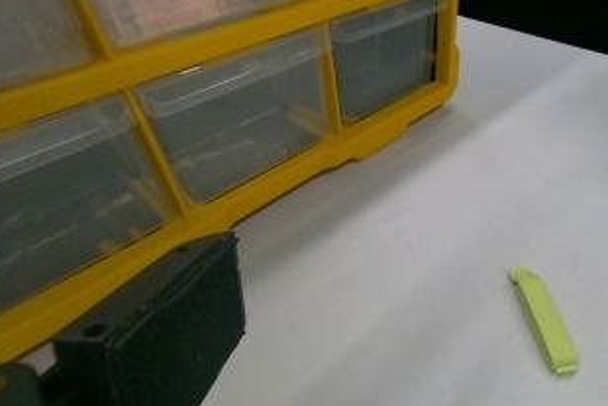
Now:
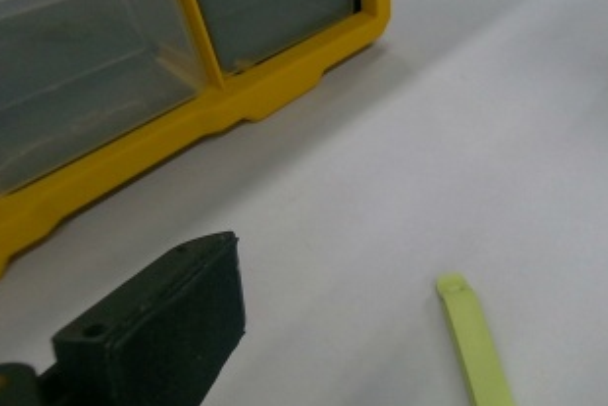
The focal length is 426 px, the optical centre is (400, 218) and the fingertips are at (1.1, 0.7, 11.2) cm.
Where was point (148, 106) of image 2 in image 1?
[288, 147]
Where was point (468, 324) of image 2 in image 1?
[537, 297]
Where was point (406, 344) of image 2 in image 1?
[490, 313]
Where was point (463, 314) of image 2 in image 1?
[533, 291]
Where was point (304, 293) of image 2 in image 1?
[409, 279]
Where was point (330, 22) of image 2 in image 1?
[412, 89]
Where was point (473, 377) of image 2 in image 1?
[544, 331]
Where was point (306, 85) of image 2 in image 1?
[396, 134]
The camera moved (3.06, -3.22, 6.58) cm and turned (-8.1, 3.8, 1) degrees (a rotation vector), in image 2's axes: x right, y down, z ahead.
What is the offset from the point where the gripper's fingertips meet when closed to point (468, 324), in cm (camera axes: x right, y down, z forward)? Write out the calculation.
Same point in image 1: (537, 297)
Lens distortion: small
Without the rotation = (537, 297) rotated by (8.1, -3.8, -1) degrees = (505, 233)
Parallax in y = 233 − 324 = -91 px
Pixels from centre = 233 − 218 = 15 px
Depth = (focal length × move down − pixels from centre × move ahead) / parallax = (426 × (-3.22) − 15 × 6.58) / (-91) = (-1371.72 − 98.7) / (-91) = -1470.42 / (-91) = 16.2 cm
Right of the camera = (x − centre x) × depth / focal length = (468 − 400) × 16.2 / 426 = 2.6 cm
Down from the camera = (y − centre y) × depth / focal length = (324 − 218) × 16.2 / 426 = 4.0 cm
Offset = (right, down, depth) − fingertips = (2.6, 4.0, 16.2) − (1.1, 0.7, 11.2) = (1.5, 3.3, 5.0) cm
If I closed now, would that point be between the fingertips? no
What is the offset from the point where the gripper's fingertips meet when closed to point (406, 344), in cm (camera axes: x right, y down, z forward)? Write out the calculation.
Same point in image 1: (490, 313)
Lens distortion: small
Without the rotation = (490, 313) rotated by (8.1, -3.8, -1) degrees = (460, 249)
Parallax in y = 249 − 344 = -95 px
Pixels from centre = 249 − 218 = 31 px
Depth = (focal length × move down − pixels from centre × move ahead) / parallax = (426 × (-3.22) − 31 × 6.58) / (-95) = (-1371.72 − 203.98) / (-95) = -1575.7 / (-95) = 16.6 cm
Right of the camera = (x − centre x) × depth / focal length = (406 − 400) × 16.6 / 426 = 0.2 cm
Down from the camera = (y − centre y) × depth / focal length = (344 − 218) × 16.6 / 426 = 4.9 cm
Offset = (right, down, depth) − fingertips = (0.2, 4.9, 16.6) − (1.1, 0.7, 11.2) = (-0.9, 4.2, 5.4) cm
If I closed now, would that point be between the fingertips? no
